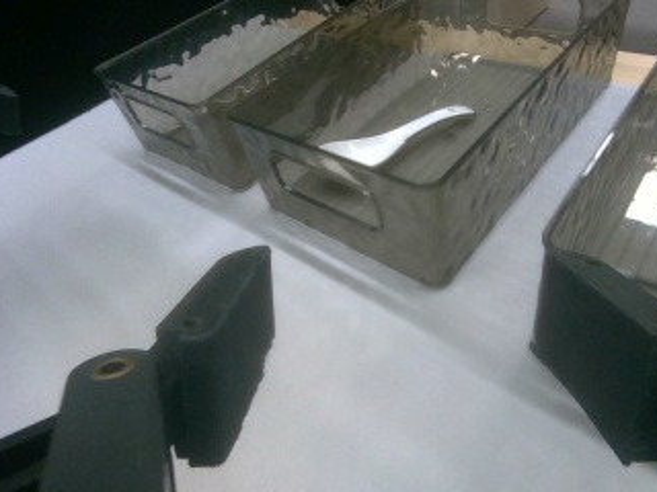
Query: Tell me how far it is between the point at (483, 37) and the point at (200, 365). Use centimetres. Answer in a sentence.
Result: The segment joining the point at (483, 37) and the point at (200, 365) has a length of 42.4 centimetres.
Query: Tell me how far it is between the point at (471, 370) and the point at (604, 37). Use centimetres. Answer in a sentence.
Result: The segment joining the point at (471, 370) and the point at (604, 37) has a length of 25.2 centimetres.
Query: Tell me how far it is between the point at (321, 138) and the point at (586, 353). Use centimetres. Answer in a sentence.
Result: The segment joining the point at (321, 138) and the point at (586, 353) has a length of 28.4 centimetres.
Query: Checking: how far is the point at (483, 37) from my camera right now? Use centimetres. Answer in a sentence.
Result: The depth of the point at (483, 37) is 39.9 centimetres.
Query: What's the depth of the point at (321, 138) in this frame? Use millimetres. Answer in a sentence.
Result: The range from the camera to the point at (321, 138) is 338 millimetres.
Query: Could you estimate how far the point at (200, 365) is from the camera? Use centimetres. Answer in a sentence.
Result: The range from the camera to the point at (200, 365) is 6.7 centimetres.
